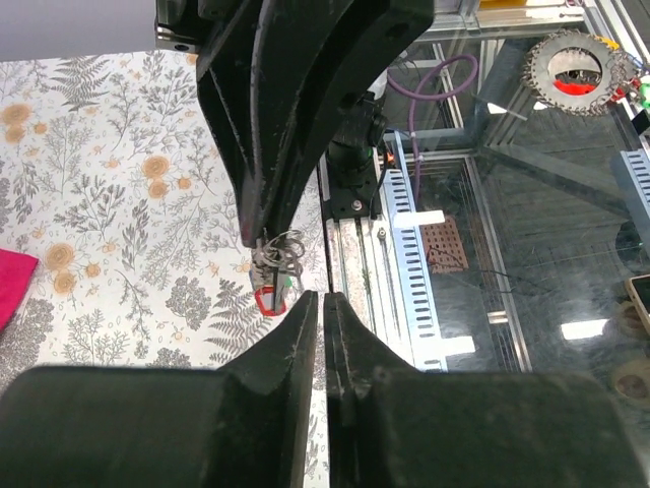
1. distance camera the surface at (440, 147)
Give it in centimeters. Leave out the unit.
61.1
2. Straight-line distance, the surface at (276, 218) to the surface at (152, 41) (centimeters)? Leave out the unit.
70.2
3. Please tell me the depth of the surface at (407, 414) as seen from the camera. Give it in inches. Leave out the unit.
1.3
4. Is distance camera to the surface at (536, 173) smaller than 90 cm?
yes
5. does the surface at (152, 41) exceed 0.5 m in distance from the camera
yes
